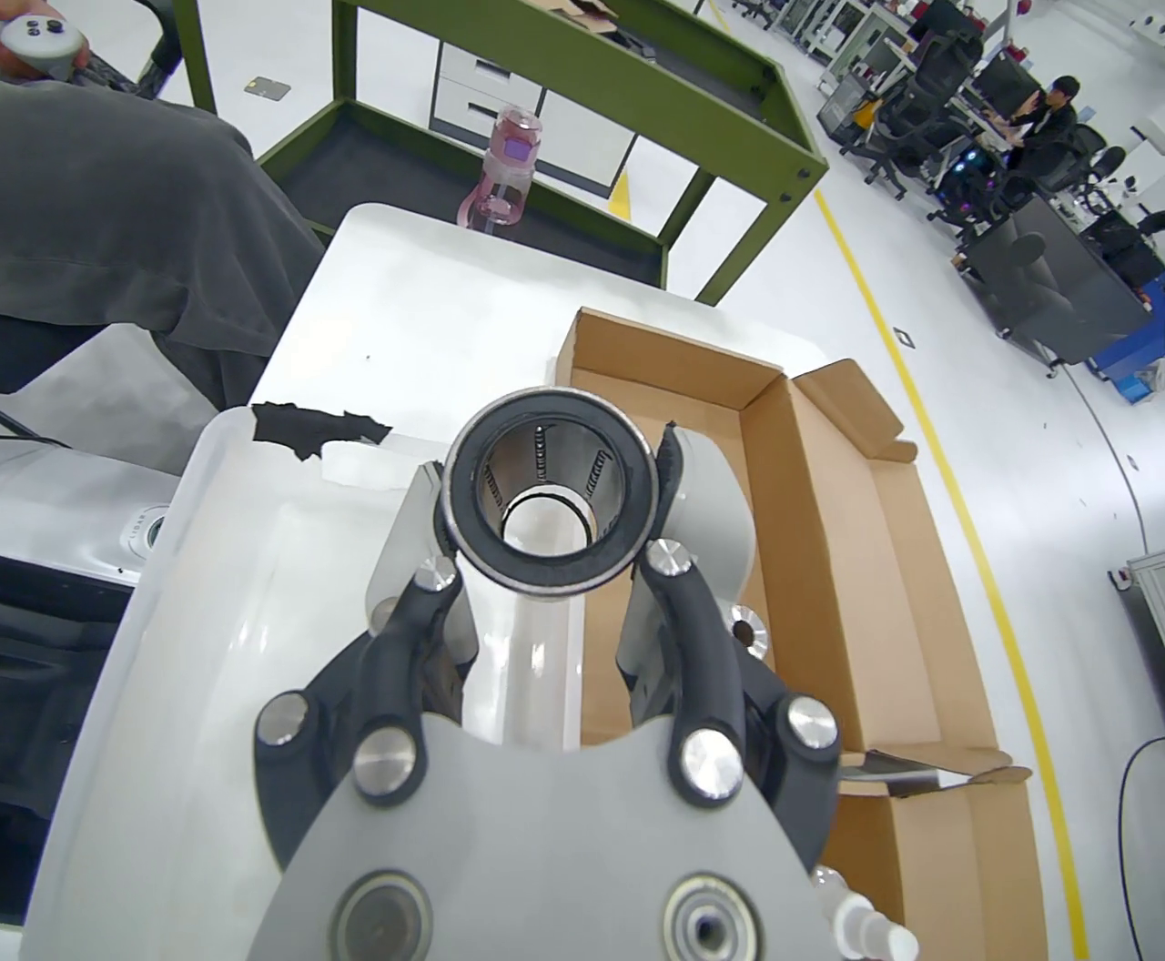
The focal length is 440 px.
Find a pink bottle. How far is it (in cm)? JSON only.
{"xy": [495, 201], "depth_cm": 66.9}
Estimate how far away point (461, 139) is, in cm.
163.5
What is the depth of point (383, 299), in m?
0.401
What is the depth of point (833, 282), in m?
2.067
